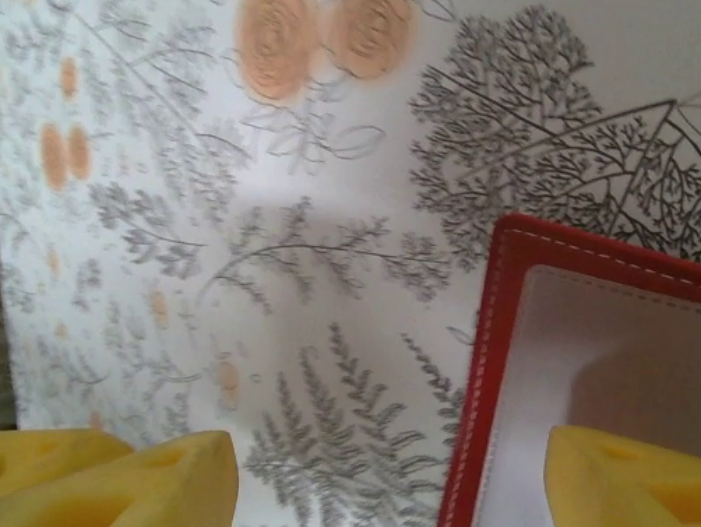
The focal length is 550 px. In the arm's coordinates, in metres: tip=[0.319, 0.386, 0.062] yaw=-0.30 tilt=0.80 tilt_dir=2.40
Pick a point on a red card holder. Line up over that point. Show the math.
Red card holder: at (609, 336)
Going straight down, the gripper lands at: (519, 381)
Gap right in the image ~ 0.020 m
Gap up in the image ~ 0.014 m
Image right, in the arm's axes = (cos(yaw), sin(yaw)) = (cos(-0.30), sin(-0.30)) = (0.955, -0.296)
Image up, in the arm's axes = (-sin(yaw), cos(yaw)) = (0.296, 0.955)
Move = gap right * image right + gap up * image up = 0.020 * (0.955, -0.296) + 0.014 * (0.296, 0.955) = (0.023, 0.007) m
Target = tip + move = (0.319, 0.386) + (0.023, 0.007) = (0.342, 0.393) m
Distance to move = sqrt(0.023**2 + 0.007**2) = 0.024 m
Lined up to begin with (within 0.02 m)? 0.024 >= 0.02, so no
